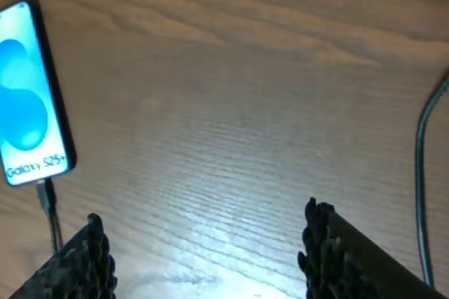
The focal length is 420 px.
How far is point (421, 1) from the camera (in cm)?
27.0
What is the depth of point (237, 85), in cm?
31.3
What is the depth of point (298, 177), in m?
0.299
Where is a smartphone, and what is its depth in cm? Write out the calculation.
Position in the image: (22, 89)
Opposite edges: (2, 10), (43, 177)
Size in the image = sqrt((43 - 2)^2 + (177 - 10)^2) = 172 px
Real size ≈ 15.5 cm
Depth = focal length * real size / size in the image = 420 * 15.5 / 172 = 37.8 cm
